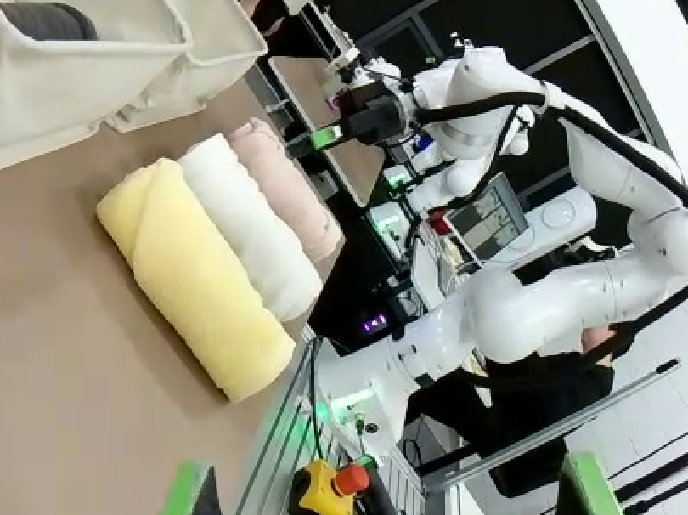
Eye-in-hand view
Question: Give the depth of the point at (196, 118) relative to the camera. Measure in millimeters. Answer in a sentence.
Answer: The point at (196, 118) sits 820 mm from the camera.

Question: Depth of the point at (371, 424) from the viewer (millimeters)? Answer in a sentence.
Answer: From the viewpoint of this photo, the point at (371, 424) is 1054 mm away.

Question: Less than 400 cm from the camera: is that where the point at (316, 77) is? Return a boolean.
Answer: true

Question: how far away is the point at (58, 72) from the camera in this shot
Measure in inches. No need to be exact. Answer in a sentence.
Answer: The point at (58, 72) has a depth from the camera of 13 in.

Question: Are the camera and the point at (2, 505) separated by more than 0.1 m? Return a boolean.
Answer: true

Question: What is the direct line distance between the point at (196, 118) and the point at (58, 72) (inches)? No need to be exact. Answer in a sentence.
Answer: Between the point at (196, 118) and the point at (58, 72), the distance is 19 in.

